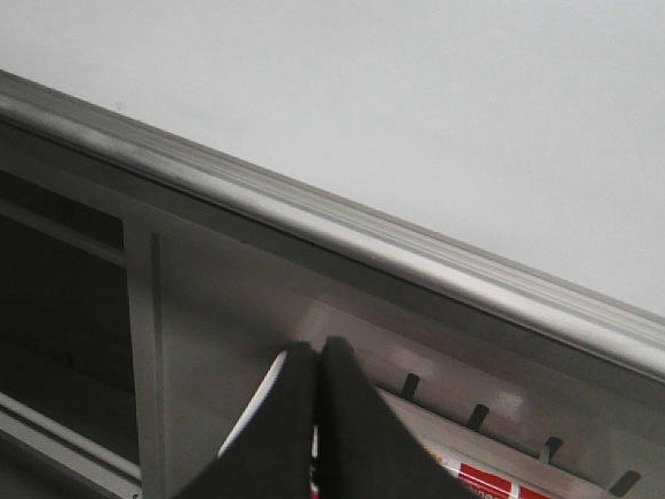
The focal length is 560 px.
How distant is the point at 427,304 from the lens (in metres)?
0.251

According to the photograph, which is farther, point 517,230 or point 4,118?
point 4,118

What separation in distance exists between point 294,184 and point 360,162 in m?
0.030

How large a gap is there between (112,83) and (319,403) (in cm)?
22.2

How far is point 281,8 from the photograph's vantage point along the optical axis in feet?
0.806

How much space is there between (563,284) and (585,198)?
3.5 centimetres

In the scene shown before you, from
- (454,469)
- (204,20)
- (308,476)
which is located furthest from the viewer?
(454,469)

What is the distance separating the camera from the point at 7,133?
0.903ft

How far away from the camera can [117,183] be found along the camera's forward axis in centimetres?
26.6

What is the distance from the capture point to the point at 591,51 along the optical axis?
22.2cm

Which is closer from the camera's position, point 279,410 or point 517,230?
point 279,410

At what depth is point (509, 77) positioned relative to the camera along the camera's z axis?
22.7cm

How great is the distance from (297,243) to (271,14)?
4.00 inches

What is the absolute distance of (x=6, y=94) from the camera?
0.267 metres

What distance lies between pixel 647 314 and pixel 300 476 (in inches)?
7.50

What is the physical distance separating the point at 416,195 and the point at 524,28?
0.079 m

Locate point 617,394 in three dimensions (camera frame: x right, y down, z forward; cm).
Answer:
(12.6, 6.4, 25.8)

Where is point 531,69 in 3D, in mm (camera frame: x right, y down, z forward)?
(80, -72, 226)

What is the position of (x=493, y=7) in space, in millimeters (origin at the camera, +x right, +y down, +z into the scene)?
(66, -99, 229)

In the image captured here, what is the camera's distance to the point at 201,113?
25.2 cm

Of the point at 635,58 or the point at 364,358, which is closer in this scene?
the point at 635,58

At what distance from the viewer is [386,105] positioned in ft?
0.775

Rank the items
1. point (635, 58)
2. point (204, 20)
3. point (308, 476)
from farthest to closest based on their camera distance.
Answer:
point (204, 20) > point (635, 58) > point (308, 476)
